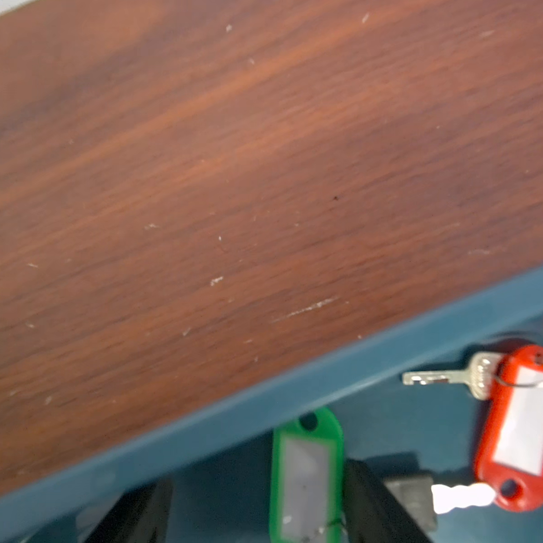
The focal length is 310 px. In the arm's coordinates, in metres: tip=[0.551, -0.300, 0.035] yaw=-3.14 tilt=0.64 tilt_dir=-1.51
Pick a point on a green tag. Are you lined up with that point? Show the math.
Green tag: at (309, 439)
Spot straight below the gripper: (251, 461)
Gap right in the picture ≈ 0.018 m
Gap up in the picture ≈ 0.008 m
Picture right, in the arm's axes = (cos(yaw), sin(yaw)) = (cos(-3.14), sin(-3.14)) = (-1.000, -0.002)
Picture up, in the arm's axes = (-sin(yaw), cos(yaw)) = (0.002, -1.000)
Move = gap right · picture right + gap up · picture up = 0.018 · (-1.000, -0.002) + 0.008 · (0.002, -1.000) = (-0.018, -0.008) m
Target = tip + move = (0.551, -0.300) + (-0.018, -0.008) = (0.533, -0.308) m
Distance to move = √((-0.018)² + (-0.008)²) = 0.01970 m
Lined up (within 0.02 m)? 0.01970 < 0.02, so yes
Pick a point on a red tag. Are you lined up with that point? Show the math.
Red tag: at (520, 449)
Spot straight below the gripper: (251, 461)
Gap right in the picture ≈ 0.081 m
Gap up in the picture ≈ 0.006 m
Picture right, in the arm's axes = (cos(yaw), sin(yaw)) = (cos(-3.14), sin(-3.14)) = (-1.000, -0.002)
Picture up, in the arm's axes = (-sin(yaw), cos(yaw)) = (0.002, -1.000)
Move = gap right · picture right + gap up · picture up = 0.081 · (-1.000, -0.002) + 0.006 · (0.002, -1.000) = (-0.081, -0.006) m
Target = tip + move = (0.551, -0.300) + (-0.081, -0.006) = (0.470, -0.306) m
Distance to move = √((-0.081)² + (-0.006)²) = 0.081 m
Lined up (within 0.02 m)? 0.081 ≥ 0.02, so no
